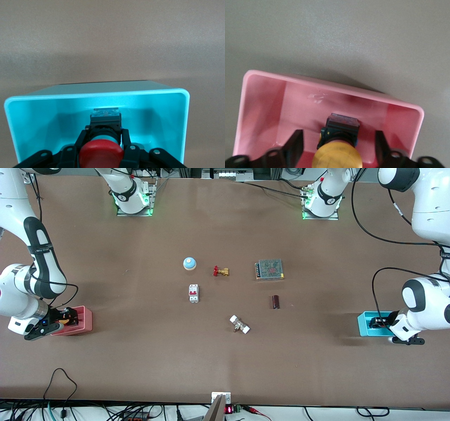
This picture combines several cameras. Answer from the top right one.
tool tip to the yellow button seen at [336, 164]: 4.4 centimeters
